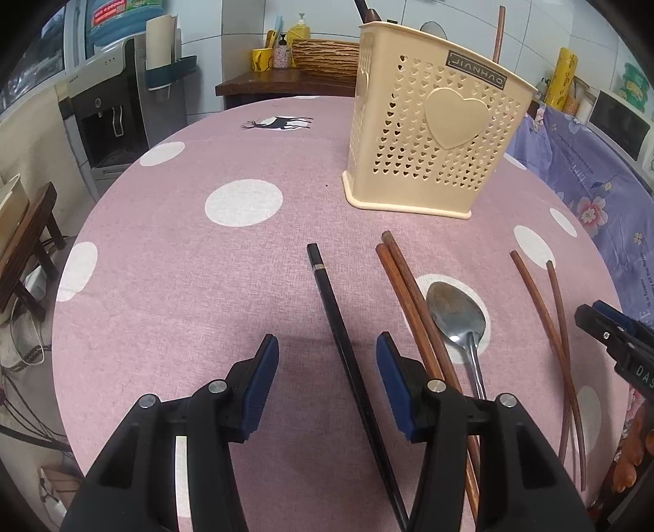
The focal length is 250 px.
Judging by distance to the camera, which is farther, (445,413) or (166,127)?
(166,127)

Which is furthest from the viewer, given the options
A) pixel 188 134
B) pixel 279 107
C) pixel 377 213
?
pixel 279 107

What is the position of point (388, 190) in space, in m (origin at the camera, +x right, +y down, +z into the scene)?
(0.051, -0.071, 0.199)

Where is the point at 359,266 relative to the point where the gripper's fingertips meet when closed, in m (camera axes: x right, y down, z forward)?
(0.022, -0.041, 0.044)

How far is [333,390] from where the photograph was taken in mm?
122

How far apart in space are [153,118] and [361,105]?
75.1 centimetres

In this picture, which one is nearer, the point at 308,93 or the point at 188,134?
the point at 188,134

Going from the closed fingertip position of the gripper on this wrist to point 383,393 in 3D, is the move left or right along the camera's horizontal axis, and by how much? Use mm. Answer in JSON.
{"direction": "right", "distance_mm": 31}

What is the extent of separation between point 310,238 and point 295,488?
0.163m

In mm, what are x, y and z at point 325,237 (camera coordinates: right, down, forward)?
(-2, -28, 187)

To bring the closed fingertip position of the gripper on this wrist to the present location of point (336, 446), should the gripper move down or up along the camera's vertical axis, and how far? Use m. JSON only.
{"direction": "down", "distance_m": 0.051}

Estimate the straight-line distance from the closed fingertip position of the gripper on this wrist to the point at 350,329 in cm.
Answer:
2.0

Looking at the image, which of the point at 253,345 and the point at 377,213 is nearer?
the point at 253,345

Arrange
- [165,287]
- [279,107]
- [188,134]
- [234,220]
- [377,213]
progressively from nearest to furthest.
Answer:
[165,287]
[234,220]
[377,213]
[188,134]
[279,107]

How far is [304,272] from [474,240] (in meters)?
0.163

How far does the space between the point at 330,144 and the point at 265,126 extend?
0.114 meters

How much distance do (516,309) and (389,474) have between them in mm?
160

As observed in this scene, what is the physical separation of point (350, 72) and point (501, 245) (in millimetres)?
675

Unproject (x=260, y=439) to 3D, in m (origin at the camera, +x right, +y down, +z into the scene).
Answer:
(-0.034, 0.082, 0.103)

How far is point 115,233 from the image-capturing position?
17.2 cm

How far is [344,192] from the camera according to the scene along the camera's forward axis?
0.737 ft

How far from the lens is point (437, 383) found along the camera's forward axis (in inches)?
2.98

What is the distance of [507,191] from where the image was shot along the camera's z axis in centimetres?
28.9

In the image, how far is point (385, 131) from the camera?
0.513ft

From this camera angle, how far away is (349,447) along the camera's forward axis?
0.342 ft

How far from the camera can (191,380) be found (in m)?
0.115

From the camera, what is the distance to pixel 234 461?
9.3cm
